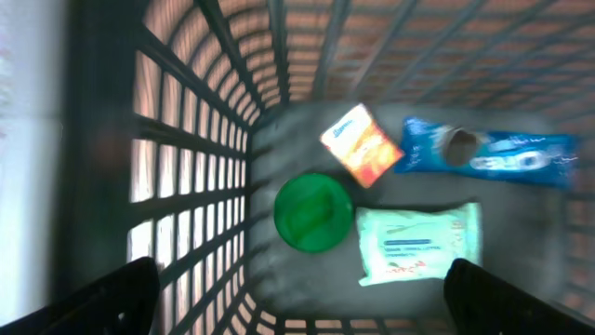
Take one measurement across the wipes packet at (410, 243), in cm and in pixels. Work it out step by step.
Physical size ~ 13.7 cm
Edges: (360, 246), (480, 241)
Size in pixels = sqrt((480 - 360)**2 + (246 - 241)**2) = 120 px
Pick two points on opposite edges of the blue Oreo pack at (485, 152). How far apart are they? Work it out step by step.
Physical size ~ 19.8 cm
Edges: (401, 144), (576, 161)
Size in pixels = sqrt((576 - 401)**2 + (161 - 144)**2) = 176 px
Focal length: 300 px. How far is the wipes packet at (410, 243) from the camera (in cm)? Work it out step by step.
Distance from the camera = focal length * physical size / size in pixels = 300 * 13.7 / 120 = 34.2 cm
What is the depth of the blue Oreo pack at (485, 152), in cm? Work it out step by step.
Distance from the camera = focal length * physical size / size in pixels = 300 * 19.8 / 176 = 33.8 cm
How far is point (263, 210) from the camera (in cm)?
33.4
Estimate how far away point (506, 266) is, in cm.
34.1
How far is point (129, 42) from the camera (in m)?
0.12
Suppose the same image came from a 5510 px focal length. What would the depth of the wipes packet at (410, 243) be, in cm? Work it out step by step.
Distance from the camera = focal length * physical size / size in pixels = 5510 * 13.7 / 120 = 629.1 cm
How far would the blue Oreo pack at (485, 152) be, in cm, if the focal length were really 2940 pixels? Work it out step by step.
Distance from the camera = focal length * physical size / size in pixels = 2940 * 19.8 / 176 = 330.8 cm
